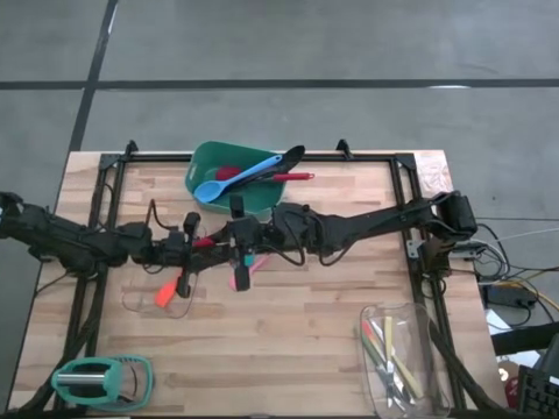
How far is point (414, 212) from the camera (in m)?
0.664
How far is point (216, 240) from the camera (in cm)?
73.9
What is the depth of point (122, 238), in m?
0.736
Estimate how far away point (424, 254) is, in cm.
90.2
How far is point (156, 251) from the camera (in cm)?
79.3
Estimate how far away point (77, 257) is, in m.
0.900
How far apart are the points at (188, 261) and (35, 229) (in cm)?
29.9
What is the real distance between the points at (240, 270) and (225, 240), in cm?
8.8
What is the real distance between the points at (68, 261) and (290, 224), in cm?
57.1
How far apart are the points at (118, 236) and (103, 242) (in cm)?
7.9
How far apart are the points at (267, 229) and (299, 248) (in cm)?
7.5
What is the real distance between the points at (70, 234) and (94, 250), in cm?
6.4
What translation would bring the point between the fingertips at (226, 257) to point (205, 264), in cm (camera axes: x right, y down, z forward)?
-4.6, 1.6, 0.7
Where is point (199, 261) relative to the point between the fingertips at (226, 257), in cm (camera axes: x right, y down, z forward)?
-5.6, 0.6, -1.3
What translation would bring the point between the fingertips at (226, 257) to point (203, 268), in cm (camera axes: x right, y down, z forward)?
-5.1, 2.4, 1.3
